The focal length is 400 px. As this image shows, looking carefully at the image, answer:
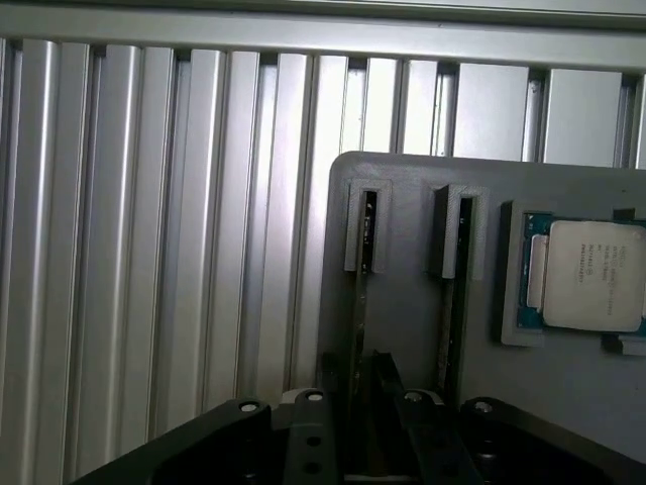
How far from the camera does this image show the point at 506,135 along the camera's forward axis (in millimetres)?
173

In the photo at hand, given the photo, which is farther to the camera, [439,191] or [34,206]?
[34,206]

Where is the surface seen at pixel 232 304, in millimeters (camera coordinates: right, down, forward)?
(-41, 26, 181)

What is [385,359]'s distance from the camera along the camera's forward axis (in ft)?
0.476

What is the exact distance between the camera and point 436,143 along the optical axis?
0.177 meters

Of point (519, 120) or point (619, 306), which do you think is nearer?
point (619, 306)

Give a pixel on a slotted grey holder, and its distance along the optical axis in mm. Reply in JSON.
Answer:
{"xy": [404, 333], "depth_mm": 170}

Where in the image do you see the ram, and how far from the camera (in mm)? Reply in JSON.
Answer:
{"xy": [361, 304], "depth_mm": 159}

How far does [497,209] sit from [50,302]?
0.207m

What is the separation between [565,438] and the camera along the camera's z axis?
0.274 ft

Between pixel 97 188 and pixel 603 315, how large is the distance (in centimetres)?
22.3

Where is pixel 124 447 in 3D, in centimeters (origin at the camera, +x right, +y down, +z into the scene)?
(-9.2, 9.3, 18.4)

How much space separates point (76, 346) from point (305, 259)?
0.116 meters

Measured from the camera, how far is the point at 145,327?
183 millimetres

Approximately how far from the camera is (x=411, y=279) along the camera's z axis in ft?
0.556

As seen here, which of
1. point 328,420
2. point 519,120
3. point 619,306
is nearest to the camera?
point 328,420

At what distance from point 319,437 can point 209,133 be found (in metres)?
0.142

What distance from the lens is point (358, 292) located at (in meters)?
0.149

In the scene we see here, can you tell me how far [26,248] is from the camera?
0.186 meters
